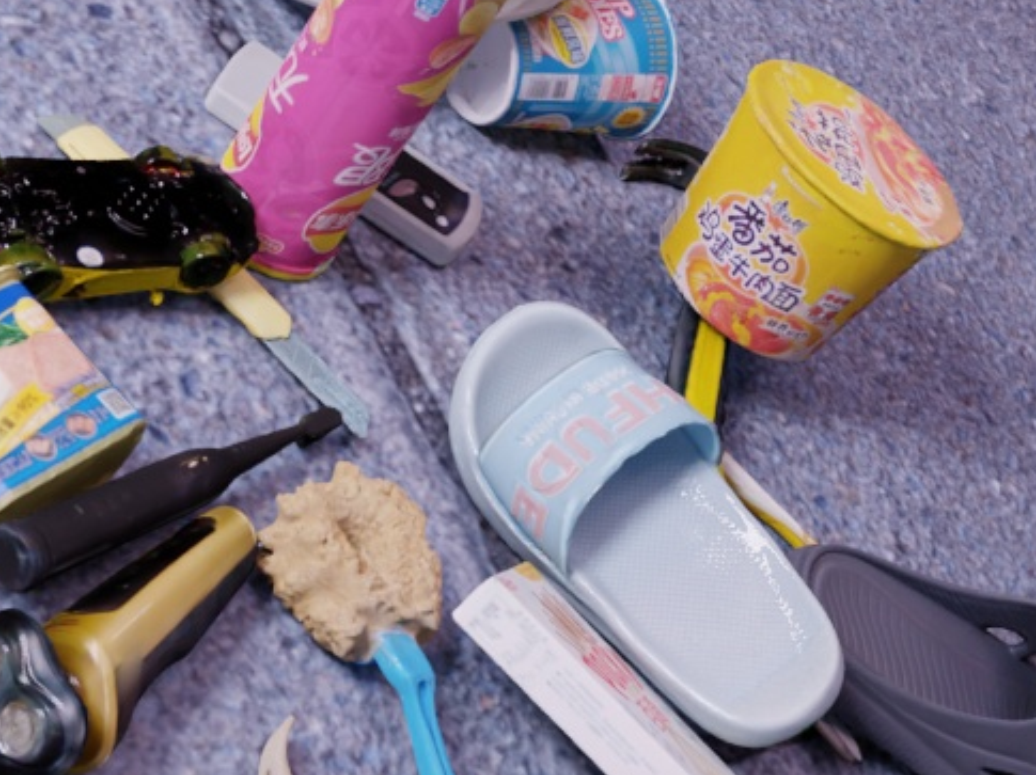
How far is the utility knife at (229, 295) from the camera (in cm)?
89.8
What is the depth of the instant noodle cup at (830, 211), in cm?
105.0
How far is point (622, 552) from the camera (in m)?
0.851
